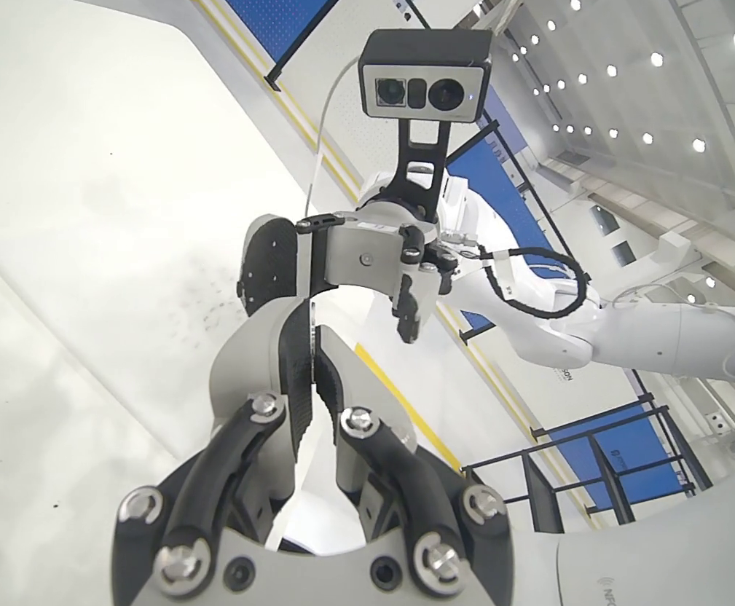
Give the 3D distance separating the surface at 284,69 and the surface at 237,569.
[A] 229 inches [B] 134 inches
[B] 134 inches
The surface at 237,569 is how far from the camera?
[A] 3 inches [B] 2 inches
[B] 2 inches
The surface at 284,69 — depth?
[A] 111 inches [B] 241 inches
[A] 111 inches
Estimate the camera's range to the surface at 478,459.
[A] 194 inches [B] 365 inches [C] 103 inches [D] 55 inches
[C] 103 inches
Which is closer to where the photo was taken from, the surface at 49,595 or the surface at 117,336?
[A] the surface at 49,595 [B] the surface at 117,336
[A] the surface at 49,595
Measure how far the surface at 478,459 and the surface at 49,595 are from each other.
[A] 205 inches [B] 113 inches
[B] 113 inches
